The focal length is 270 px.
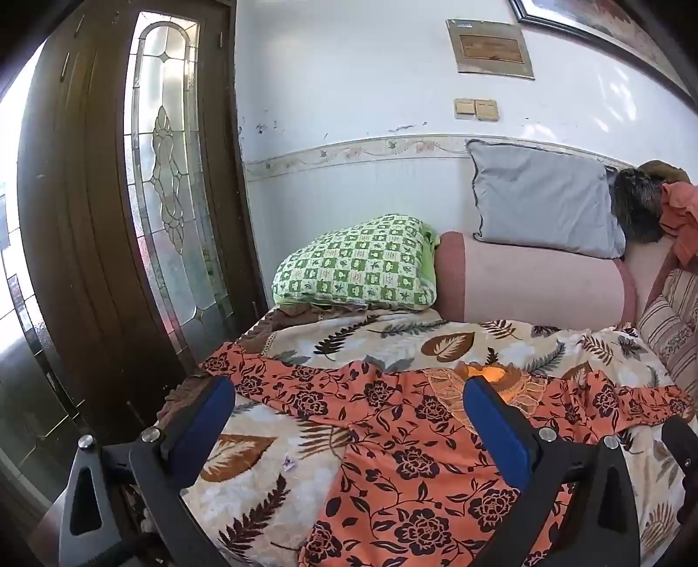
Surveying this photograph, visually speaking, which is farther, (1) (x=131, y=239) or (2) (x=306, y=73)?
(2) (x=306, y=73)

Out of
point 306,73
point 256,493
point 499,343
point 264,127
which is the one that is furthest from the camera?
point 264,127

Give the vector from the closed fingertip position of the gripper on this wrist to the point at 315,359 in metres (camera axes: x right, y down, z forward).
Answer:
(-0.078, 0.111, 0.509)

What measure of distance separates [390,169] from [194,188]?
2.589 ft

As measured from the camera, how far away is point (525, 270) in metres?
0.694

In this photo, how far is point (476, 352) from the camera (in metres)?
0.603

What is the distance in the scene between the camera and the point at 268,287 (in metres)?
1.361

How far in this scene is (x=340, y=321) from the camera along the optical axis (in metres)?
0.732

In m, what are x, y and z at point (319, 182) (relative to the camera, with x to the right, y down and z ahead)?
(-0.121, -0.516, 1.088)

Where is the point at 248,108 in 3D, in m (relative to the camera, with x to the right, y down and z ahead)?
(-0.503, -0.966, 1.024)

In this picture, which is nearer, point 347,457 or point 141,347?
point 347,457

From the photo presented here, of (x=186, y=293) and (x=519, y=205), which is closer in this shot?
(x=519, y=205)

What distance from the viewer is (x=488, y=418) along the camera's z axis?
0.082 metres

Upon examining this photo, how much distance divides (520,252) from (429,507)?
780mm

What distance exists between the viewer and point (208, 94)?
2.595 feet

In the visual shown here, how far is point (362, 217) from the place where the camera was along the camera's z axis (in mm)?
1089

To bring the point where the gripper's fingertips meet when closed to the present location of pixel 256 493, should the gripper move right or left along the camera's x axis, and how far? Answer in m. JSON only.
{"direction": "left", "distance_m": 0.142}

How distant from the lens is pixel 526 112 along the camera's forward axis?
0.660 meters

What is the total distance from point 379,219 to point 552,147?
784 millimetres

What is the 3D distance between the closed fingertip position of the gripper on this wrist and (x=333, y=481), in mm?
295

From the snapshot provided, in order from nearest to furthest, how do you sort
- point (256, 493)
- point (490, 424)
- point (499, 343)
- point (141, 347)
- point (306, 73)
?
point (490, 424) → point (256, 493) → point (499, 343) → point (141, 347) → point (306, 73)

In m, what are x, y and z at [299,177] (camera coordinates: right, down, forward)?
(-0.219, -0.556, 1.110)

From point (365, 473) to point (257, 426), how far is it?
22.5 centimetres

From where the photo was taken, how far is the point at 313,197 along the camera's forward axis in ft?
3.705

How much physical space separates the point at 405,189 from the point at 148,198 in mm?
970

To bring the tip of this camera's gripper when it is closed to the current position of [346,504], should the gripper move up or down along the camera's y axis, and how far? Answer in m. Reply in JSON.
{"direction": "down", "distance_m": 0.246}

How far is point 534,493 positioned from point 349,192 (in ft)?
3.738
